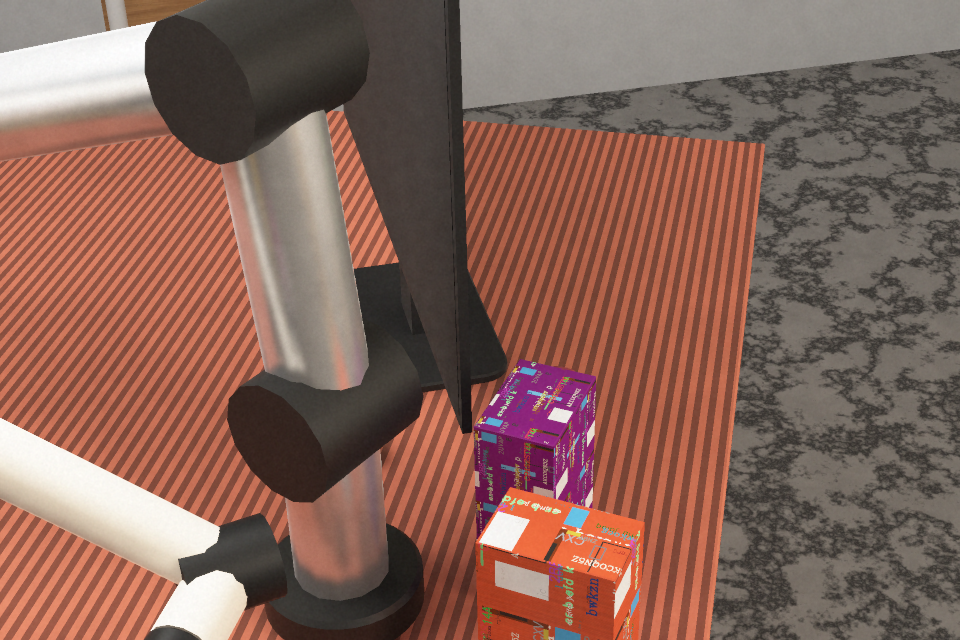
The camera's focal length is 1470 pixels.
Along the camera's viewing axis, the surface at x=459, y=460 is 1.28 m out.
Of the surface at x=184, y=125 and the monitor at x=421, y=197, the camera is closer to the surface at x=184, y=125.
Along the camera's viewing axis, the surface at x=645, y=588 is 1.15 m out.
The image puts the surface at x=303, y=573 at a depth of 1.10 m.
